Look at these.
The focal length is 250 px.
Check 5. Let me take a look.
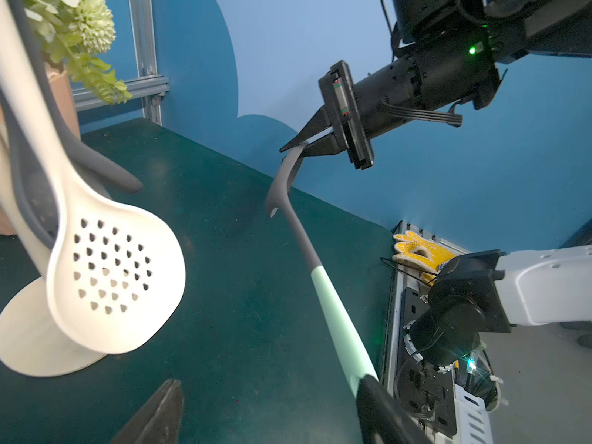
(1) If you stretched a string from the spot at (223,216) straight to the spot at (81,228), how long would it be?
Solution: approx. 0.290 m
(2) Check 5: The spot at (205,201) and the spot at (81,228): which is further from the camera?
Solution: the spot at (205,201)
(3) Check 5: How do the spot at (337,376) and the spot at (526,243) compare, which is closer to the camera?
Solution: the spot at (337,376)
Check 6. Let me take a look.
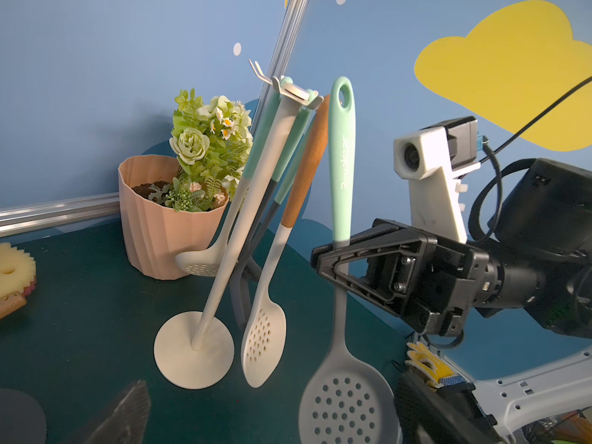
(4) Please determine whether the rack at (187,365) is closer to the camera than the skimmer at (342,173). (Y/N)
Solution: N
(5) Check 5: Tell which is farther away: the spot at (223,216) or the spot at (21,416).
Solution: the spot at (223,216)
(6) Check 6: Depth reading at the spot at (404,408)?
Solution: approx. 0.080 m
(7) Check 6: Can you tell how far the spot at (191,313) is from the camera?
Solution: approx. 0.444 m
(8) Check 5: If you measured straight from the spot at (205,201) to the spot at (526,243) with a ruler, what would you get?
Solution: approx. 0.659 m
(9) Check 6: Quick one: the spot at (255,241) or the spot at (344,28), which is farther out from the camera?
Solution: the spot at (344,28)
